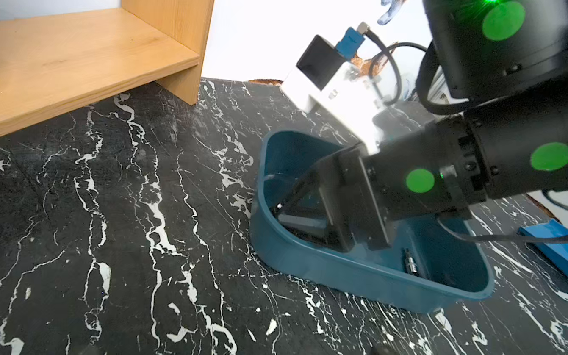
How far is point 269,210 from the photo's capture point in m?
0.255

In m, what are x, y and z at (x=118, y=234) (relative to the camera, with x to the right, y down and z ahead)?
(-0.154, 0.049, 0.241)

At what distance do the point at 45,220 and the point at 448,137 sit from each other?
32.6 cm

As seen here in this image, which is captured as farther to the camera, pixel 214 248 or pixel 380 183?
pixel 214 248

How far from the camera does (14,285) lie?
0.178 metres

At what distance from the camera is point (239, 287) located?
0.841 feet

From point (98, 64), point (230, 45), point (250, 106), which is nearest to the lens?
point (98, 64)

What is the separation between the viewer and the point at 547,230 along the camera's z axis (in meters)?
0.564

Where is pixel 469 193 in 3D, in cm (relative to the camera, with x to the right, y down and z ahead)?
(12.0, 1.1, 21.2)

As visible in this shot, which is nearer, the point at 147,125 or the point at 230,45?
the point at 147,125

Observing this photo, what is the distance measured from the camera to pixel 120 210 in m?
0.258

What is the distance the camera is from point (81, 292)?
195 mm

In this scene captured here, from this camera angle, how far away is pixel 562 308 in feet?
1.410

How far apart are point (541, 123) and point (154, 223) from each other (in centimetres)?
28.9

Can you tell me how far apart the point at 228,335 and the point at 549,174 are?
0.767 ft

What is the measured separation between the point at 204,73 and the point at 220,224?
1.105 feet

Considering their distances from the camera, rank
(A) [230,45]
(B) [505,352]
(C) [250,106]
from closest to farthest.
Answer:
(B) [505,352], (C) [250,106], (A) [230,45]

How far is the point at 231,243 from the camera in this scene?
0.934 feet

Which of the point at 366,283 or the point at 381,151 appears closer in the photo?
the point at 381,151

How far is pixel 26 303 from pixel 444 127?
322mm

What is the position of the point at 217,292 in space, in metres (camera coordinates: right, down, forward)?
(-0.060, 0.097, 0.244)

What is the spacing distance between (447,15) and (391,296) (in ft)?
0.729

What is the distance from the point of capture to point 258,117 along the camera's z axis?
47.5cm
